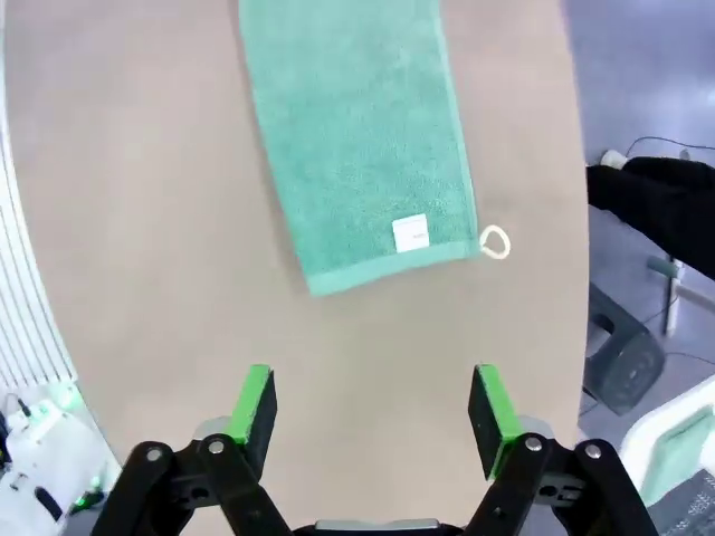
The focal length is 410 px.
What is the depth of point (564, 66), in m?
0.340
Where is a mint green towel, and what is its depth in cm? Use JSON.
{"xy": [355, 101], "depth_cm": 33.3}
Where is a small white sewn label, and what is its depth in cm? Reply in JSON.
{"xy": [410, 231], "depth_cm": 37.3}
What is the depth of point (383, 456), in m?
0.450
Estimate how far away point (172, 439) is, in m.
0.414
